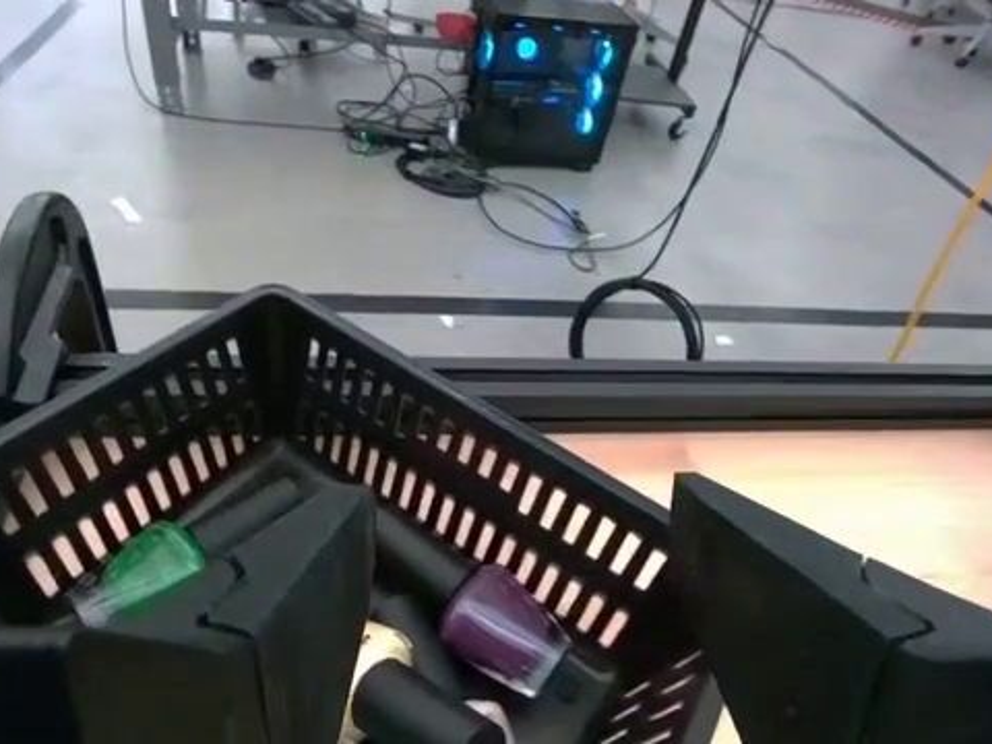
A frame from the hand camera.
Is it a move to the right to line the TCP up with the black slatted basket at pixel (x=308, y=447)? Yes or no? Answer: no
Is it a move to the right to line the TCP up with the green bottle at pixel (x=156, y=569)? Yes or no? Answer: no
Vertically, in the tool's frame, how far is it from the tool tip's line to the purple bottle at pixel (x=503, y=625) in m? Number only. Count down as positive. Answer: 0.058
